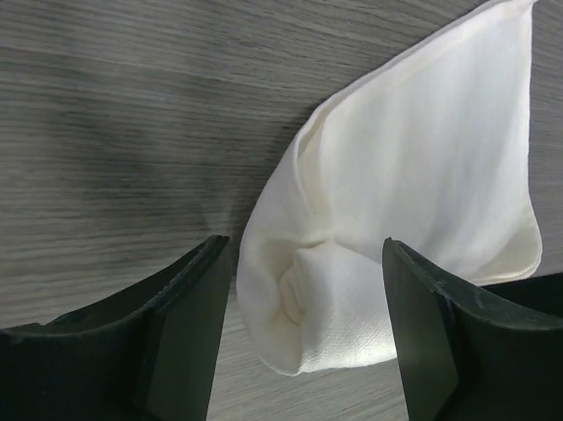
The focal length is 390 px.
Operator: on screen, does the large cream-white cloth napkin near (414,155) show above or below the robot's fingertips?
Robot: above
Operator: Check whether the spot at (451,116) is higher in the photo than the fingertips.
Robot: yes
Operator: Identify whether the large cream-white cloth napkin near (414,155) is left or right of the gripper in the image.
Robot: right
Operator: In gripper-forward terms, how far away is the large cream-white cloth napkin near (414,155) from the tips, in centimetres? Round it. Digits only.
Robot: 7
